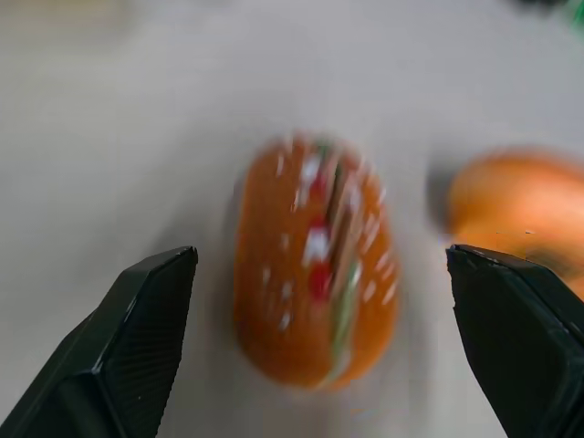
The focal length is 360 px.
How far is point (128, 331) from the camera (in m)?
0.062
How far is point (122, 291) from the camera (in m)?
0.069
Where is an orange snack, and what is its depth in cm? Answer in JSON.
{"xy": [315, 314], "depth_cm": 9.8}
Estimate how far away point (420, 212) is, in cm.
14.9
